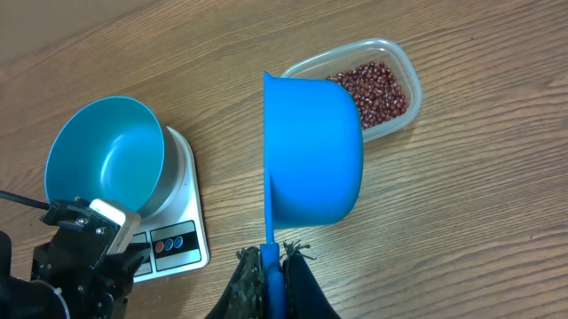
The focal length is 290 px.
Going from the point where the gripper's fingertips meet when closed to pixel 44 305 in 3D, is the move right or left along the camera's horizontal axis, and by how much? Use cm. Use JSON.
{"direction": "left", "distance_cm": 18.4}

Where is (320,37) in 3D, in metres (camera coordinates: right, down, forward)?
(0.060, -0.184, 0.438)

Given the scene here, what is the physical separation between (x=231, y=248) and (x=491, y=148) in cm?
35.2

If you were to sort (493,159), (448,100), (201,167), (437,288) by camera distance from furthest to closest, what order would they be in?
(201,167), (448,100), (493,159), (437,288)

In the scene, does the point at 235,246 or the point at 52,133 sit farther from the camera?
the point at 52,133

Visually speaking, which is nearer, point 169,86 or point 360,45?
point 360,45

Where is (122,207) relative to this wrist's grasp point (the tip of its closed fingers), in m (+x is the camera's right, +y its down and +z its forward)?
(-0.151, 0.013, 0.179)

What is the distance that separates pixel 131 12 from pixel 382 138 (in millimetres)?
509

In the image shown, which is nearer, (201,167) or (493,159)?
(493,159)

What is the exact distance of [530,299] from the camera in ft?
0.996

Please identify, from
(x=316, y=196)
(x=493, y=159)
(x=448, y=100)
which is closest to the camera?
(x=316, y=196)

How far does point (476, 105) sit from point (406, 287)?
0.801 feet

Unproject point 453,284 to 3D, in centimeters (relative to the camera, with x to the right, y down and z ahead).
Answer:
(19.4, 14.3, 32.1)

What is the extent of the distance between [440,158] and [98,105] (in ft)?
1.442

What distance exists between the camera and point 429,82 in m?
0.385

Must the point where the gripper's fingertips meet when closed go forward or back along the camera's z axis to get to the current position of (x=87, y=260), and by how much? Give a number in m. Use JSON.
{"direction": "forward", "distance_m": 0.159}

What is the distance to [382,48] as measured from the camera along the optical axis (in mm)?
338

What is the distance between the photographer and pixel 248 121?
0.428 metres

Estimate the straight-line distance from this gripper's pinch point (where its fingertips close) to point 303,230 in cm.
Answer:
28.4

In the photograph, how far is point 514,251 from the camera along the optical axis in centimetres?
31.7

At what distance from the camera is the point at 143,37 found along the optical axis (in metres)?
0.516

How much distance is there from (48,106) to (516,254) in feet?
2.449

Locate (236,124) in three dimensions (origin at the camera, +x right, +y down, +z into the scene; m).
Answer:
(-0.067, -0.050, 0.431)

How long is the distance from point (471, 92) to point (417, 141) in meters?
0.096

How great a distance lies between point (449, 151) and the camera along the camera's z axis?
35.8 centimetres

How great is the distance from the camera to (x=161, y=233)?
39.0 centimetres

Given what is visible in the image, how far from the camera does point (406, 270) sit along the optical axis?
33.5 centimetres
